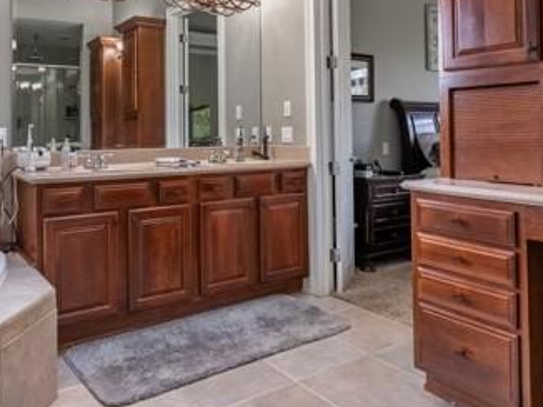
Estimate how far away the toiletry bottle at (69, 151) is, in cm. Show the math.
Endpoints: (68, 137), (68, 169)
Actual size ≈ 19.9 cm
Size in the image = 169 − 137 = 32 px
Focal length ≈ 480 px
Distance from the camera = focal length × actual size / size in the image = 480 × 19.9 / 32 = 298.5 cm
